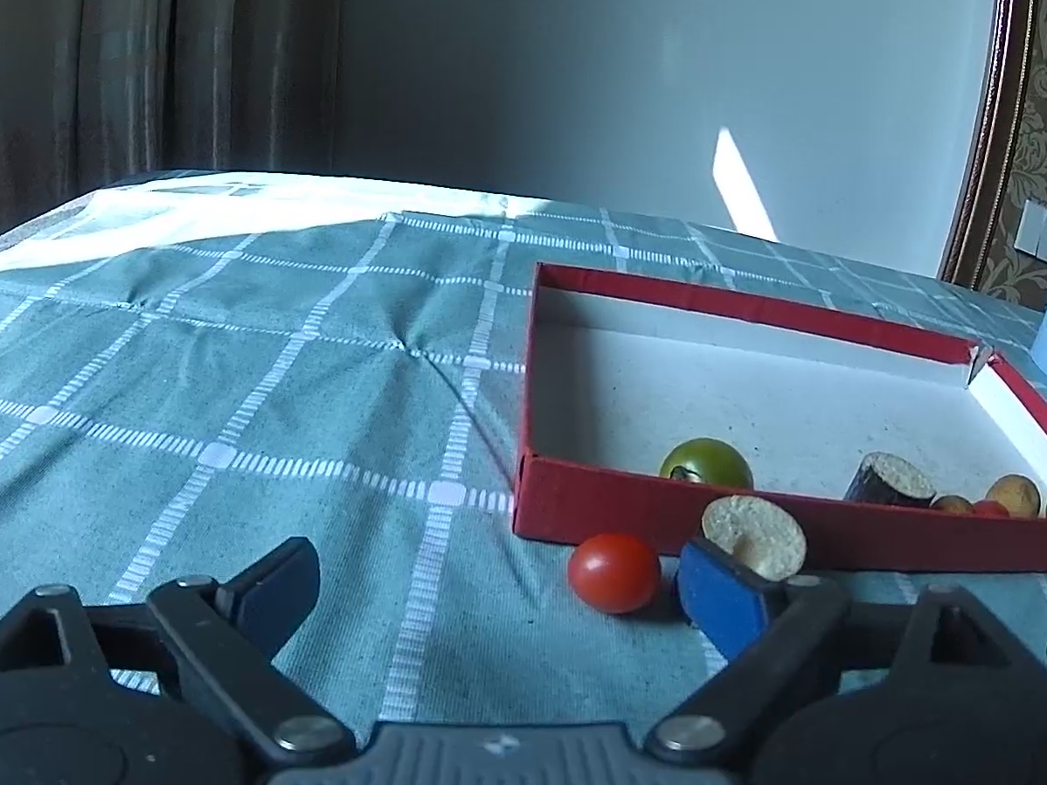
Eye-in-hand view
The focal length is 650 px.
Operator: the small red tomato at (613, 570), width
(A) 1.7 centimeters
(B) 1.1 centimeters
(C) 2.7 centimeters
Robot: C
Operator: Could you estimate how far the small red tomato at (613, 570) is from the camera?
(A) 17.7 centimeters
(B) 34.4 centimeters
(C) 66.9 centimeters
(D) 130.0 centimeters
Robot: A
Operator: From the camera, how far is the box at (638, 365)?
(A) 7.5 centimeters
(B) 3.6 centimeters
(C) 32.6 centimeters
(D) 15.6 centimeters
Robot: C
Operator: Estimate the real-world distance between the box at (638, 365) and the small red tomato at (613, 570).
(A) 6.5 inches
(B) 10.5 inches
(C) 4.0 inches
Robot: A
